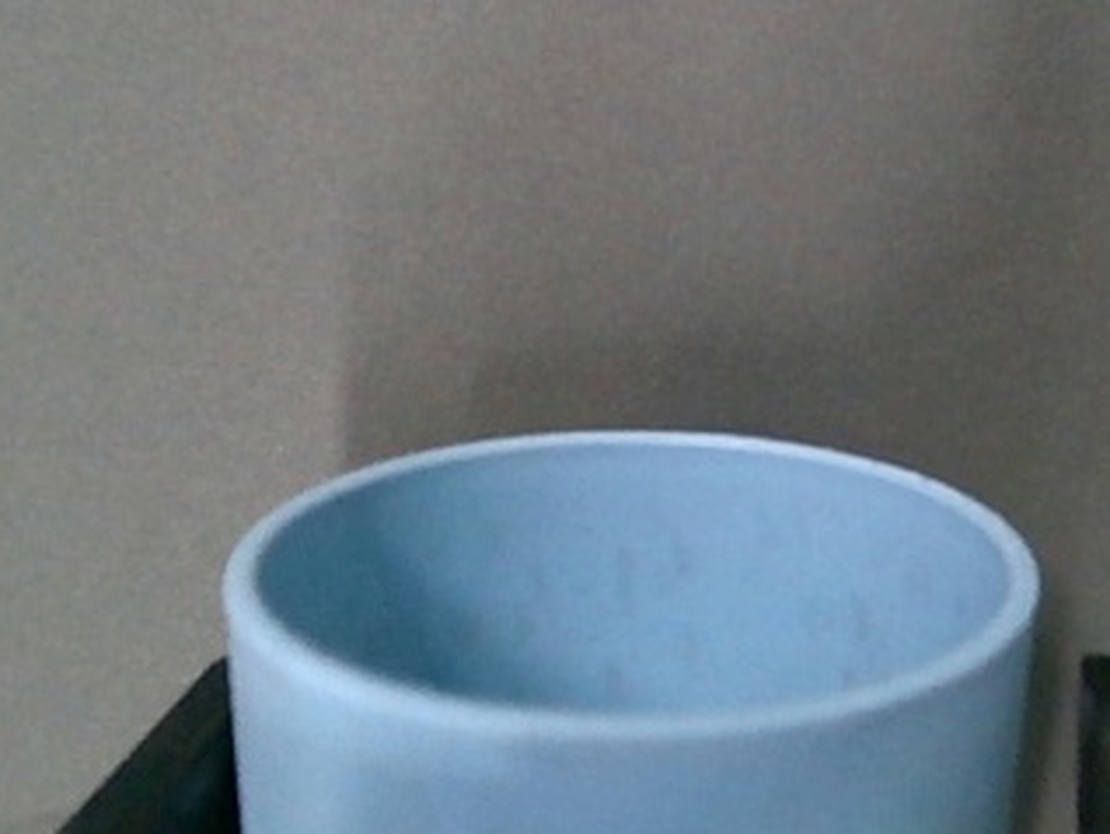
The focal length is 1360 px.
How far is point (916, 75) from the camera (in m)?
0.172
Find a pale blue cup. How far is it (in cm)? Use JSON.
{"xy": [633, 727], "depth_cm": 10.8}
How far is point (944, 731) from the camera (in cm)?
12.3
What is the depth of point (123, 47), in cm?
17.8
